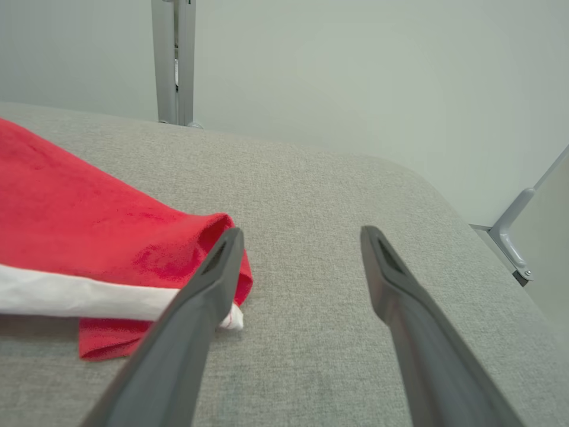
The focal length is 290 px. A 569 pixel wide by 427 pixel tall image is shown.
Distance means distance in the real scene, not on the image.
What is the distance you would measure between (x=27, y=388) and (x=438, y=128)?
80.2cm

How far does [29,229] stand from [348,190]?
279 millimetres

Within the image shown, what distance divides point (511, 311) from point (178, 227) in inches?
11.10

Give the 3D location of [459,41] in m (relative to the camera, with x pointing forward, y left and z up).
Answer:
(0.581, -0.359, 0.353)

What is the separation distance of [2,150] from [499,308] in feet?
1.22

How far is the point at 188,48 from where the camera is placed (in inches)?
22.66

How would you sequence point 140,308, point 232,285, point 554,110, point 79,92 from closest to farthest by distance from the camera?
point 232,285, point 140,308, point 79,92, point 554,110

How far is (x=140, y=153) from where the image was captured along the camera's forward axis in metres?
0.29

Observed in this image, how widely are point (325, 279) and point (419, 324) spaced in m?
0.15

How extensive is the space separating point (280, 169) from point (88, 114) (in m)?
0.25

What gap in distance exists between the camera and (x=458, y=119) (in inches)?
26.81

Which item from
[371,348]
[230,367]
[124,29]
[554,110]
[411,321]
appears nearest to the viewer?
[411,321]

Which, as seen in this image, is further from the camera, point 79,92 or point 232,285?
point 79,92

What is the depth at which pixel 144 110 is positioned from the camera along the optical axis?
63.3 centimetres

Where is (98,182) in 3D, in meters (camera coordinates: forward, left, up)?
(0.173, 0.110, 0.018)

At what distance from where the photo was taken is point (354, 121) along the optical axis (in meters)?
0.68

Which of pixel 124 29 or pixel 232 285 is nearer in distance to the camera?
pixel 232 285

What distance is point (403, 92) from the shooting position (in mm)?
644

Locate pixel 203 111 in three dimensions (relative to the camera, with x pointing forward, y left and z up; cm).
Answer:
(65.7, 18.2, 22.7)

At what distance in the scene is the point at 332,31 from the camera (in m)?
0.57

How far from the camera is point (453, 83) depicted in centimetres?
63.2

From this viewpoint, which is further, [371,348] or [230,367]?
[371,348]

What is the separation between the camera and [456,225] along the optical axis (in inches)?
13.47
